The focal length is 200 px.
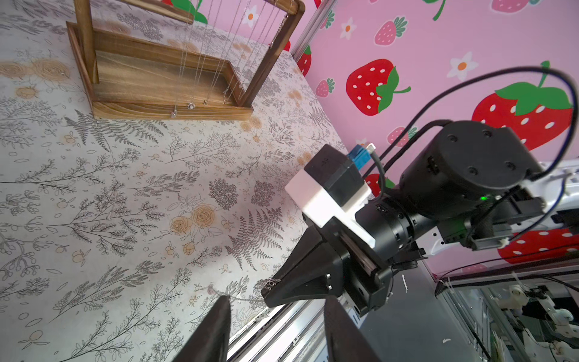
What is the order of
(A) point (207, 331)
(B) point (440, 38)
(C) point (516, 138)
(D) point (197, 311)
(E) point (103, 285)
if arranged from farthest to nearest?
(B) point (440, 38)
(D) point (197, 311)
(E) point (103, 285)
(C) point (516, 138)
(A) point (207, 331)

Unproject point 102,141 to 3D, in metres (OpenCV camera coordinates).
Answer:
(-0.279, -0.067, 0.313)

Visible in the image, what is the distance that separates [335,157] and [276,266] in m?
0.301

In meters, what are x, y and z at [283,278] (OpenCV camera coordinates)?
(0.001, 0.076, 0.181)

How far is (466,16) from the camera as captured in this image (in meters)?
0.530

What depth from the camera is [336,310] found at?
8.1 centimetres

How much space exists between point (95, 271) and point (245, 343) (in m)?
0.221

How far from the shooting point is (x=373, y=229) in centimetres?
18.8

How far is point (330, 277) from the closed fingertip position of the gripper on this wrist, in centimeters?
9.6

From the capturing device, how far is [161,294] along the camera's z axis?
275mm

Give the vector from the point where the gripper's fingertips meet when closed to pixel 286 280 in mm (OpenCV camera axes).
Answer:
(3, 26, 83)

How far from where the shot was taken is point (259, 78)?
0.438 m

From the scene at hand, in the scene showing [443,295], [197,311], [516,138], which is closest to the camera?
[516,138]

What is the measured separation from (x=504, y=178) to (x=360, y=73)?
0.731 metres

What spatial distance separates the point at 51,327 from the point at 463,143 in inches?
16.42

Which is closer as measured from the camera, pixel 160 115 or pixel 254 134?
pixel 160 115

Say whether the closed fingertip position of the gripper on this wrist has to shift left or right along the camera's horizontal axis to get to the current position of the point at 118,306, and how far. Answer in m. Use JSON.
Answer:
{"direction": "left", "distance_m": 0.201}

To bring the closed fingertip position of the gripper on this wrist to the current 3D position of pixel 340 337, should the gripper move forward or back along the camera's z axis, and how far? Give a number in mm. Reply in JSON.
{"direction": "back", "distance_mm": 26}

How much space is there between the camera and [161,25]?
487mm

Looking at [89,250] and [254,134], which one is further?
[254,134]

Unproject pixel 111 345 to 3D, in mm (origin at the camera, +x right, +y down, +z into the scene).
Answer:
(-196, 169, 232)

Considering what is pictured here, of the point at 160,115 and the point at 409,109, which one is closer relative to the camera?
the point at 160,115

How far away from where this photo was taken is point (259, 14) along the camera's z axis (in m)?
0.669

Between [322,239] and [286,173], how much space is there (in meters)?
0.331

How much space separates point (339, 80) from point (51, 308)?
0.911 metres

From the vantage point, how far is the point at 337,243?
0.180 metres

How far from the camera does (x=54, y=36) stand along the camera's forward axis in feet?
1.115
